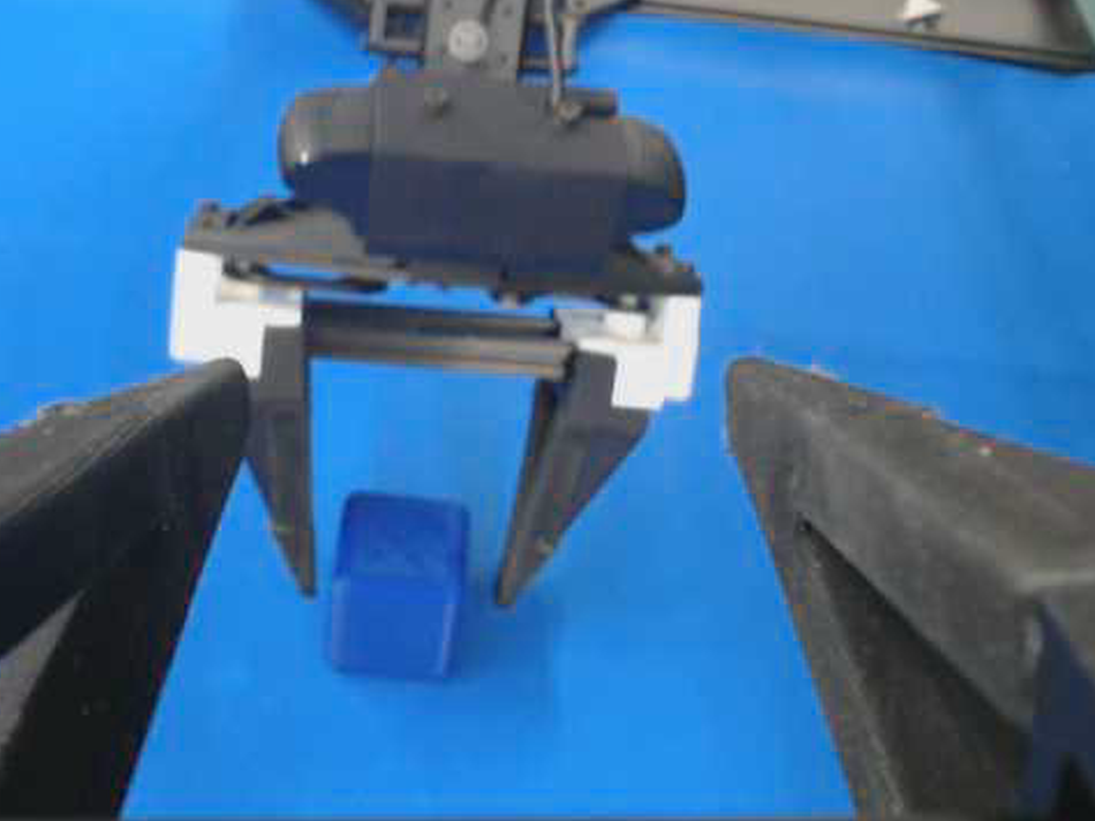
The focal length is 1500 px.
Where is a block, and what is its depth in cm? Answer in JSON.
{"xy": [395, 596], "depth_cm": 43.4}
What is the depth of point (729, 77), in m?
0.76
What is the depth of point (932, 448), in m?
0.12
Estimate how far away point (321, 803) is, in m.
0.42
